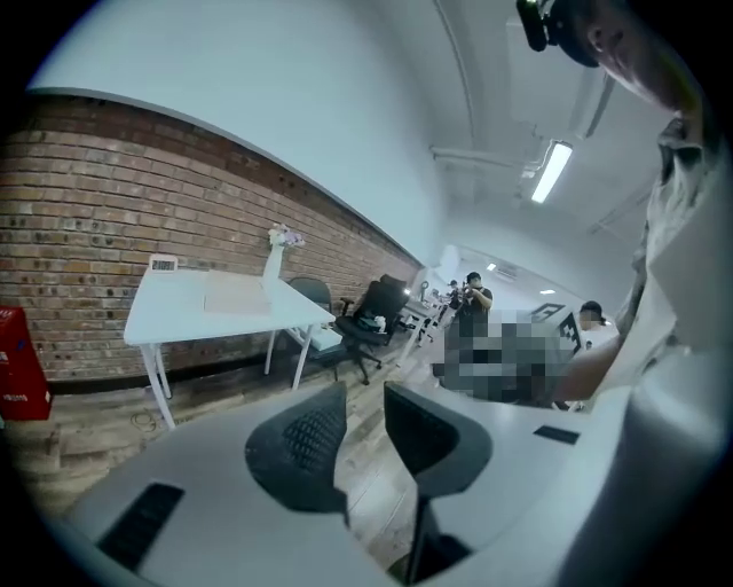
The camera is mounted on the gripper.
Q: Estimate the distance that separates pixel column 513, row 178 and pixel column 357, row 193. In meters, please. Number only.
A: 2.65
Q: Is pixel column 513, row 178 less than 0.9 metres from the camera? Yes or no?
A: no
Q: Tell me whether pixel column 343, row 236 is closer to the camera than pixel column 426, row 169. Yes or no?
A: yes
Q: Order pixel column 359, row 155 and pixel column 415, row 445 by distance to the camera: which is closest?
A: pixel column 415, row 445
